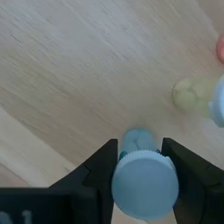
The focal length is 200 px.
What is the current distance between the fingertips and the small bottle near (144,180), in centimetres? 3.6 centimeters.
